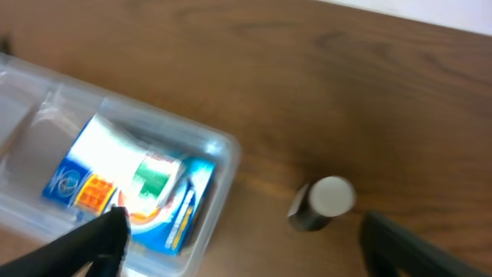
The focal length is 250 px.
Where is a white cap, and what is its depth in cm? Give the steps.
Location: (332, 192)
Edges: (311, 206), (352, 186)
Size in pixels = √((352 - 311)² + (206 - 186)²) = 46 px
True size ≈ 3.6 cm
Depth = focal length × true size / size in pixels = 250 × 3.6 / 46 = 19.6 cm
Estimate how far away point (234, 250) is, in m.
0.280
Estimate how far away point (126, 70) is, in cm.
37.2
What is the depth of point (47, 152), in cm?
32.3
